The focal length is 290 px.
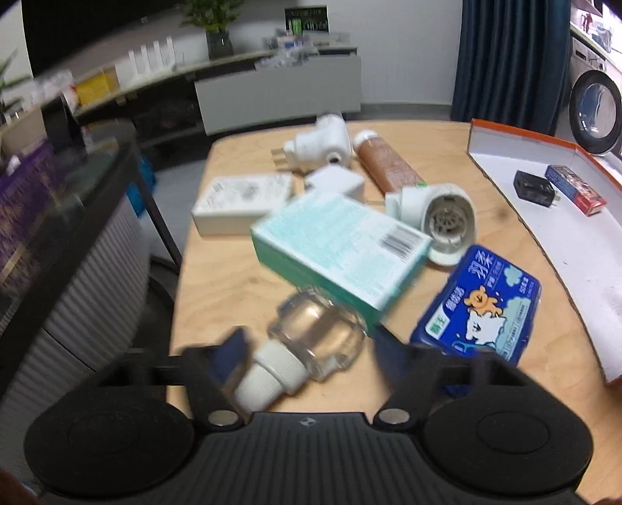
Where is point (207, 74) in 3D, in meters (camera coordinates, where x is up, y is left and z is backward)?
(0.726, 0.387, -0.873)

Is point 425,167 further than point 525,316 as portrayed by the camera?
Yes

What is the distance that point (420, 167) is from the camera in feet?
0.987

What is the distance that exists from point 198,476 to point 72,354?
299 millimetres

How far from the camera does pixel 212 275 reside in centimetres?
20.8

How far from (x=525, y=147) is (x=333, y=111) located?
848 millimetres

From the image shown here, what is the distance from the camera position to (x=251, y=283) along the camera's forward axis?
0.658 ft

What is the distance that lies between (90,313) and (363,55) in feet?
5.277

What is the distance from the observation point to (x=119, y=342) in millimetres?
306

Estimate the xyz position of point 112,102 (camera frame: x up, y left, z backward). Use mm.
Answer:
(657, 794, -827)

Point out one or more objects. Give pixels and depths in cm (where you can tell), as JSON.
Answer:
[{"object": "teal box", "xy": [338, 245], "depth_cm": 17.6}, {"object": "clear bottle", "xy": [311, 342]}, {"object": "desk", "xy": [233, 295], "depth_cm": 19.4}, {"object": "blue pack", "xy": [478, 307], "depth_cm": 13.6}]

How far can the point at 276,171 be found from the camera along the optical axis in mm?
307

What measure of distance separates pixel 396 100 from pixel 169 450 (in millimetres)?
1824

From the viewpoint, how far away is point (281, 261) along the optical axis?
0.618 feet

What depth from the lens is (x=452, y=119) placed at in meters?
1.418

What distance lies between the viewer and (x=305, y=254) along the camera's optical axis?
0.565ft

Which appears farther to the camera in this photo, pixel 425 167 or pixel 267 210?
pixel 425 167

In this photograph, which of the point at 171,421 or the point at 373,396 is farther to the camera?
the point at 373,396
